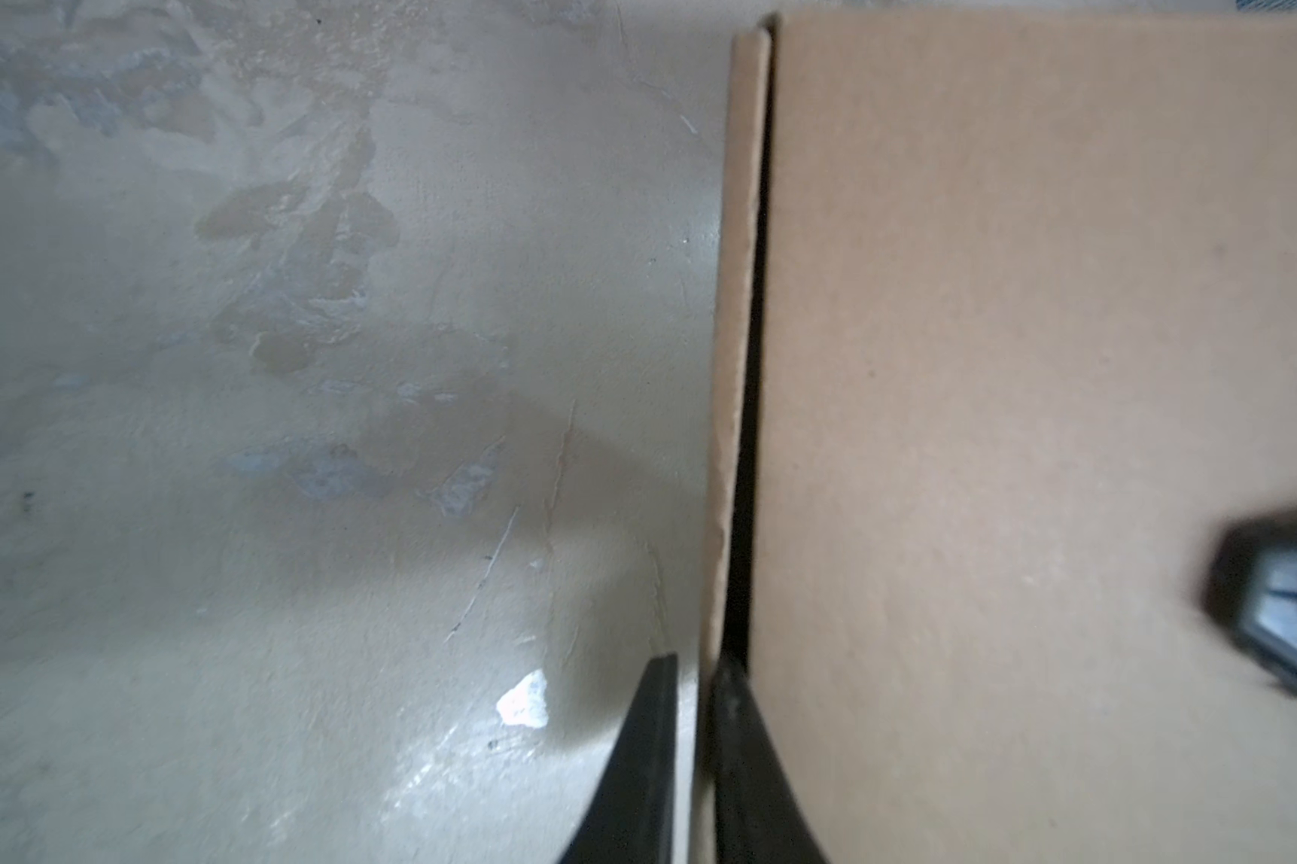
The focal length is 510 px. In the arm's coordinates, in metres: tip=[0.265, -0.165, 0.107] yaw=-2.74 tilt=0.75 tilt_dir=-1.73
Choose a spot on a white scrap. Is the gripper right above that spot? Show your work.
White scrap: pixel (524, 699)
Where the gripper would land: (569, 591)
Offset right in the picture: about -0.013 m
Offset up in the picture: about -0.031 m
Picture right, in the arm's axes = (cos(yaw), sin(yaw)) = (cos(-2.74), sin(-2.74)) = (-0.920, -0.391)
Picture up, in the arm's axes = (-sin(yaw), cos(yaw)) = (0.391, -0.920)
Move = offset right * picture right + offset up * picture up = -0.013 * (-0.920, -0.391) + (-0.031) * (0.391, -0.920) = (0.000, 0.034) m
Target = tip + move = (0.265, -0.165) + (0.000, 0.034) = (0.265, -0.131) m
Length of the move = sqrt(0.000^2 + 0.034^2) = 0.034 m
Lined up (within 0.02 m)? 0.034 >= 0.02, so no
